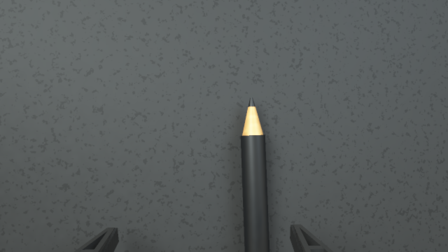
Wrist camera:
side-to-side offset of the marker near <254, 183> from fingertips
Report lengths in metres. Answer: Right 0.025 metres.
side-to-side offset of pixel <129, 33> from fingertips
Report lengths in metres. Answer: Left 0.042 metres.
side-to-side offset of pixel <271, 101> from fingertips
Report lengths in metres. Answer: Right 0.037 metres.
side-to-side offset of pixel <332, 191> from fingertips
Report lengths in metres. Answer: Right 0.073 metres.
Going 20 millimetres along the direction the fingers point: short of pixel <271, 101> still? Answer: Yes.
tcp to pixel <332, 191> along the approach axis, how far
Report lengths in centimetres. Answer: 3.8 centimetres.
